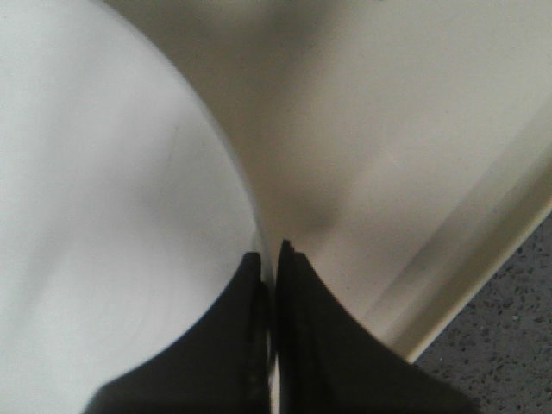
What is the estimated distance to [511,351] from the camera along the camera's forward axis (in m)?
0.152

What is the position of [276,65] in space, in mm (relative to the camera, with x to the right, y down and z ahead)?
(0, -41, 140)

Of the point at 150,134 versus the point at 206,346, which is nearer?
the point at 206,346

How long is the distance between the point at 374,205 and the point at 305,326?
74mm

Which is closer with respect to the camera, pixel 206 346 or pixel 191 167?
pixel 206 346

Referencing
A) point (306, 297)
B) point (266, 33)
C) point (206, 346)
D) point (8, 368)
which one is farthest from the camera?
point (8, 368)

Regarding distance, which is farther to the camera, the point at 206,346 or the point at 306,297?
the point at 306,297

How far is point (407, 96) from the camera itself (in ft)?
0.454

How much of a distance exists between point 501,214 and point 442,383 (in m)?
0.098

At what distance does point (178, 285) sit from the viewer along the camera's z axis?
0.153 meters

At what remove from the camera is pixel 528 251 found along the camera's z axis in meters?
0.145

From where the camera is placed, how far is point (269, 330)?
0.343 ft

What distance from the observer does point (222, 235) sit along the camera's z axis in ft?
0.482

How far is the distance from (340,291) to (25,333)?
0.406 ft

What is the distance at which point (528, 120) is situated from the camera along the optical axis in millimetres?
138

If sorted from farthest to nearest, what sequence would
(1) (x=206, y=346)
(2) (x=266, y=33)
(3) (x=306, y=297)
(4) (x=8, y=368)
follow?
(4) (x=8, y=368) > (2) (x=266, y=33) > (3) (x=306, y=297) > (1) (x=206, y=346)

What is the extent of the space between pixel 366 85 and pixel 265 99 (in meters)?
0.034

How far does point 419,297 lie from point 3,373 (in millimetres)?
166

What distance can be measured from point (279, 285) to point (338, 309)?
0.098 ft

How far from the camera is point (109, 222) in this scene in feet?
0.504

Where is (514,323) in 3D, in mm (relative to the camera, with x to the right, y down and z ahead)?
(84, 48, 150)

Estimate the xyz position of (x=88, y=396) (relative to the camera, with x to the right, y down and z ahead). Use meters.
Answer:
(-0.074, 0.082, 0.168)

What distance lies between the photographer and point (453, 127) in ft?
0.457
